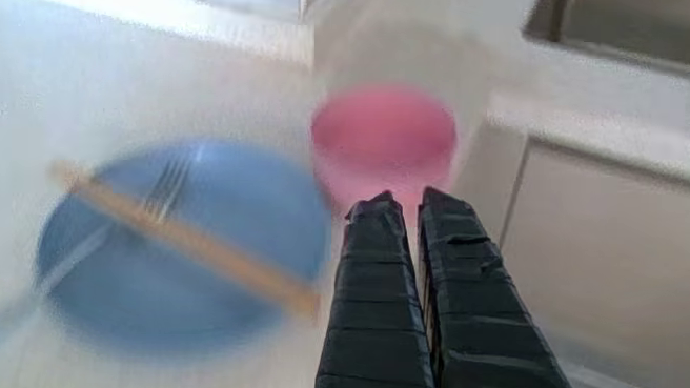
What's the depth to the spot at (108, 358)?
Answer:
43.0 centimetres.
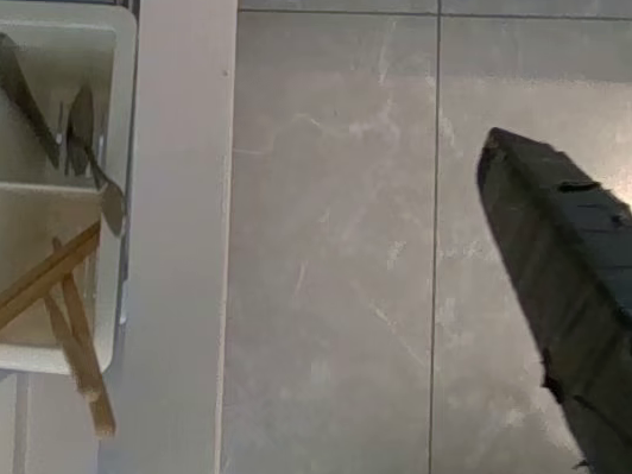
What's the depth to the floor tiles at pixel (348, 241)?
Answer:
88.8 centimetres.
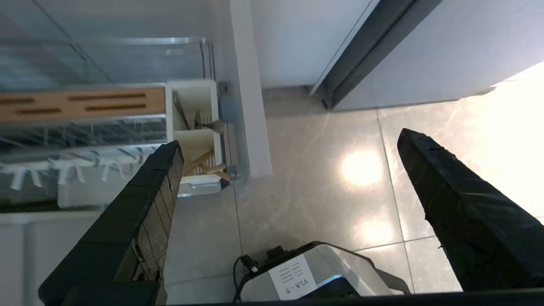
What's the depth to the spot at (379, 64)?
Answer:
70.1 centimetres.
